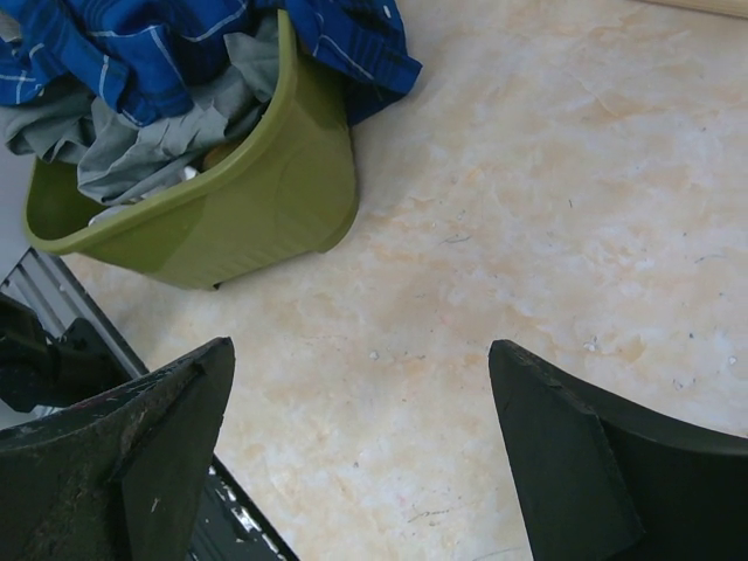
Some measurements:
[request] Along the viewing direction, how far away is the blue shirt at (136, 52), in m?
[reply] 0.307
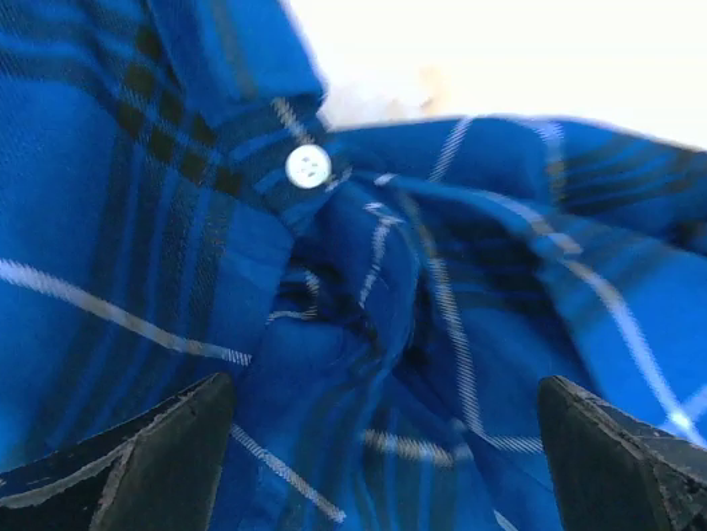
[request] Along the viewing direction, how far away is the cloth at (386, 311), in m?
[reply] 0.147
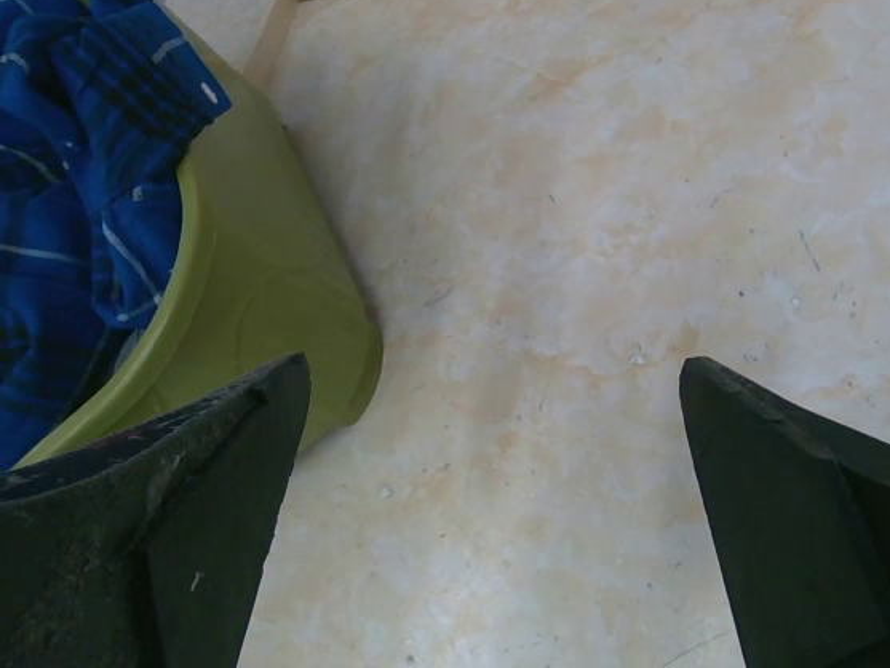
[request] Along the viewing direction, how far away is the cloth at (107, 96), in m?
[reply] 0.267
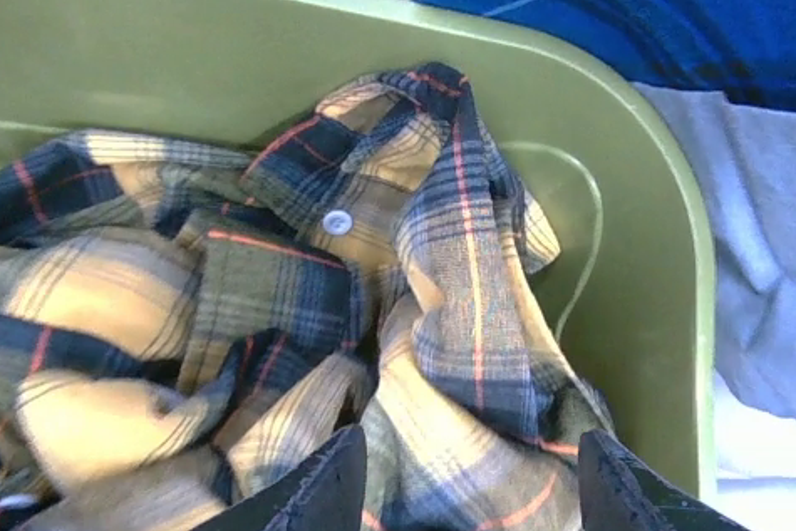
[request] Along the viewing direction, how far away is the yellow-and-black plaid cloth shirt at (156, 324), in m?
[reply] 0.222
